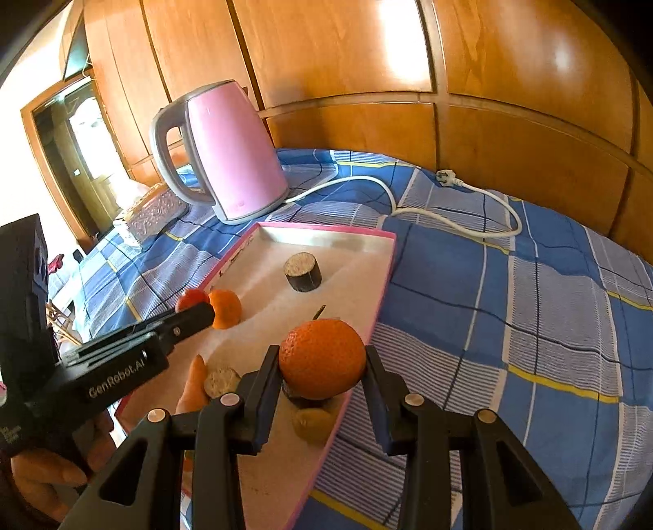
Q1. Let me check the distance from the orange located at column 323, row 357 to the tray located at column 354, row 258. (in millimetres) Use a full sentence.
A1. A straight line from the orange located at column 323, row 357 to the tray located at column 354, row 258 would be 192mm long.

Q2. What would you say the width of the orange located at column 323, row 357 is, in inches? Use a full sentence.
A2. To grasp the orange located at column 323, row 357, the gripper must open about 1.4in.

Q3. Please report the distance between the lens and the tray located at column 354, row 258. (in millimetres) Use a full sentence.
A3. The tray located at column 354, row 258 has a depth from the camera of 274mm.

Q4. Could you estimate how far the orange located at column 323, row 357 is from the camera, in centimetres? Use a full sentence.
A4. Looking through the camera, the orange located at column 323, row 357 is about 9.4cm away.

